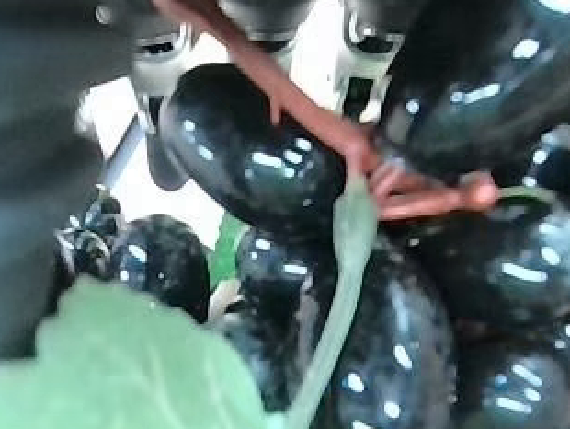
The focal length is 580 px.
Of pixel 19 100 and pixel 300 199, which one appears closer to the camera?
pixel 19 100

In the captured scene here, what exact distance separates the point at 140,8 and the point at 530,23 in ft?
0.183

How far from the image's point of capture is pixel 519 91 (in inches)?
3.06

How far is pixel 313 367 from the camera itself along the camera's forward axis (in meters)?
0.075

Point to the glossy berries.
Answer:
[497, 319]

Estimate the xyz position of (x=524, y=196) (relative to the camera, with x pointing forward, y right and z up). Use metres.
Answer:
(0.084, 0.030, 0.002)

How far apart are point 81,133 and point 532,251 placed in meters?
0.056

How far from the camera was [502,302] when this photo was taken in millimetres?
81

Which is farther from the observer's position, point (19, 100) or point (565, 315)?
point (565, 315)

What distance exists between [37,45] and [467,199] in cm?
5.6

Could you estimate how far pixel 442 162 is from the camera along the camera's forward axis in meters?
0.081

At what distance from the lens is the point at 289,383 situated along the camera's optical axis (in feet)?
0.268

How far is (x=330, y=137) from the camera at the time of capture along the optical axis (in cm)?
8.4

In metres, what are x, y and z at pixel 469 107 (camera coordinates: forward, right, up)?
(0.078, 0.021, 0.012)

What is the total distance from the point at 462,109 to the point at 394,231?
0.017 m

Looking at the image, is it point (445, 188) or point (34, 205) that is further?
point (445, 188)

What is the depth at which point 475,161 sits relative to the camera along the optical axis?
81 mm

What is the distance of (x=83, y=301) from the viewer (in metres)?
0.066
